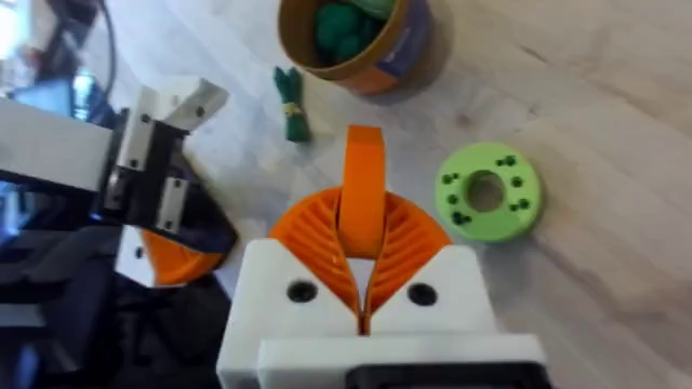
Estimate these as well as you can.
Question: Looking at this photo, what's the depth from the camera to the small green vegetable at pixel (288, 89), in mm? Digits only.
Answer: 488

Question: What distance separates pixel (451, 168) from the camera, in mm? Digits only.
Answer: 361

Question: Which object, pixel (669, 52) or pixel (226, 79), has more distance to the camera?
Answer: pixel (226, 79)

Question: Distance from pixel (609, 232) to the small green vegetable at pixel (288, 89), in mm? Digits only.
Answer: 367

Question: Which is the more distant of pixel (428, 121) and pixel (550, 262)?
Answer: pixel (428, 121)

